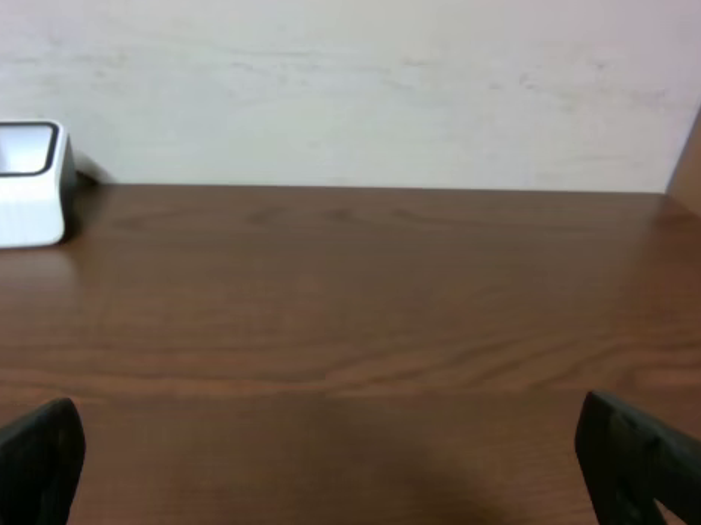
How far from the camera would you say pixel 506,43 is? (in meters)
0.553 meters.

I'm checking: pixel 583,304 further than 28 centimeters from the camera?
Yes.

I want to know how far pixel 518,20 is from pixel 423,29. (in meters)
0.106 meters.

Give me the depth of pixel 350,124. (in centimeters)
57.6 centimeters.

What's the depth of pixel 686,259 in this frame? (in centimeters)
52.6 centimeters.

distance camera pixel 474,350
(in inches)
14.6 inches.

